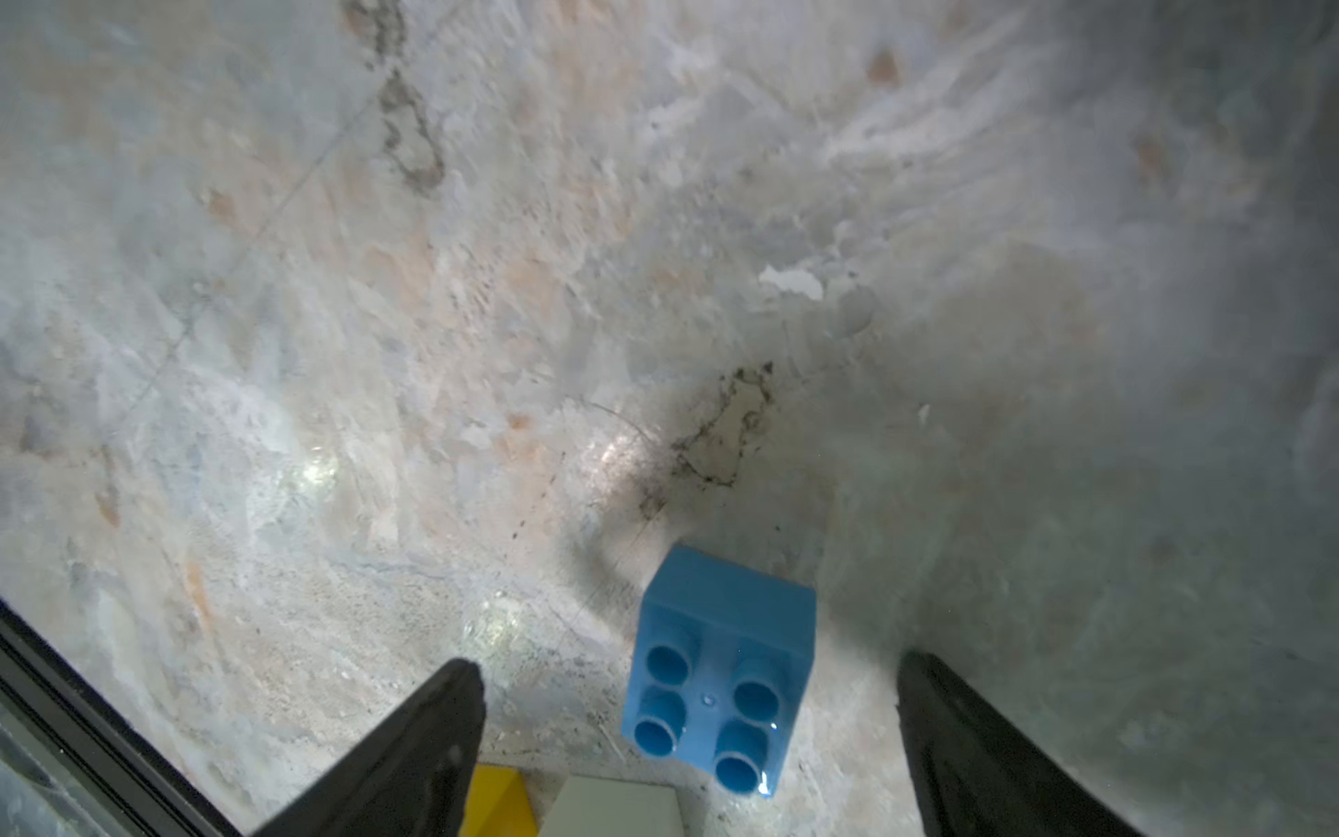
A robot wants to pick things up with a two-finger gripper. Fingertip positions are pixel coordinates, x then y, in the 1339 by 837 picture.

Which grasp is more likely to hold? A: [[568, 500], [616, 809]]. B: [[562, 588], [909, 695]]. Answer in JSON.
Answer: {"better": "B", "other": "misses"}

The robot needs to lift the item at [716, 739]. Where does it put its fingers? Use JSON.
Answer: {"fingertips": [[603, 605], [854, 687]]}

